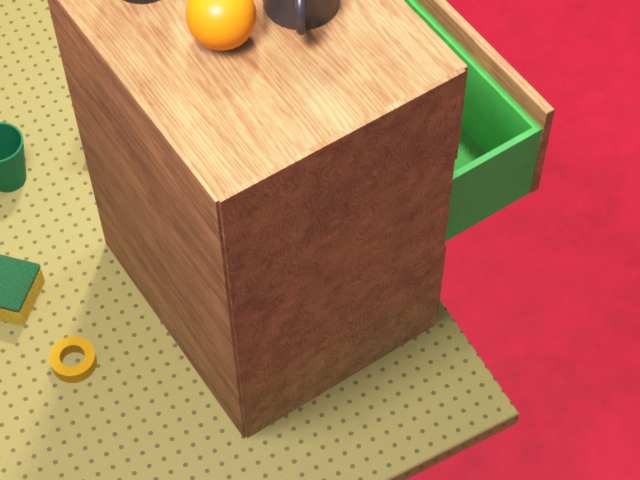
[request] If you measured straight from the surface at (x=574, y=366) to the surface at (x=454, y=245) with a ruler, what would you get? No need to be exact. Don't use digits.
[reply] thirty-five centimetres
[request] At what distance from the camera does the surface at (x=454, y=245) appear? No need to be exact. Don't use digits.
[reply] two hundred seventy-six centimetres
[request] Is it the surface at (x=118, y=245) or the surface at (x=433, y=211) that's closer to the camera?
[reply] the surface at (x=433, y=211)
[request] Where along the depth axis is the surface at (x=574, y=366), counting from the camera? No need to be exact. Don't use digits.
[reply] two hundred sixty centimetres
